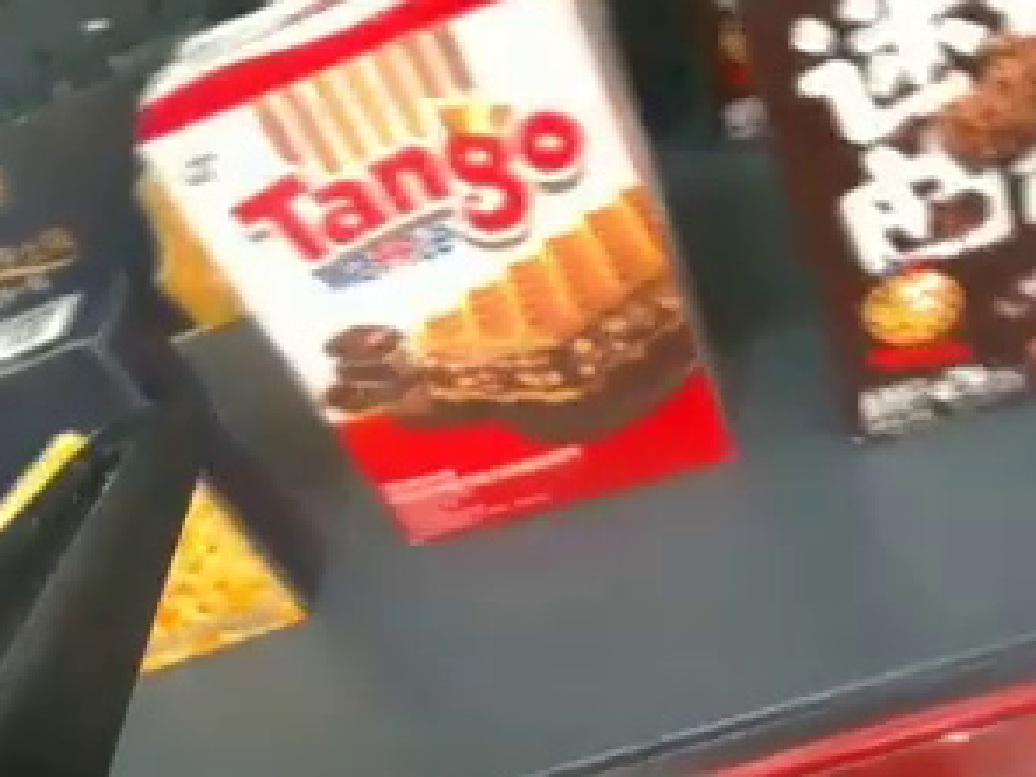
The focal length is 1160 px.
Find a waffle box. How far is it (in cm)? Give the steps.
Location: (397, 155)
Edges: (244, 300), (650, 177)
Span in the image = sqrt((650 - 244)^2 + (300 - 177)^2) = 424 px
Actual span ≈ 9.8 cm
Depth = focal length * actual span / span in the image = 1160 * 9.8 / 424 = 26.8 cm
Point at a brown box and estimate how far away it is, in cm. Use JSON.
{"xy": [988, 43], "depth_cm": 22.5}
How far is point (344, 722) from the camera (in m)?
0.300
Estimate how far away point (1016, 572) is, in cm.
25.5
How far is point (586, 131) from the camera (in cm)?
24.4
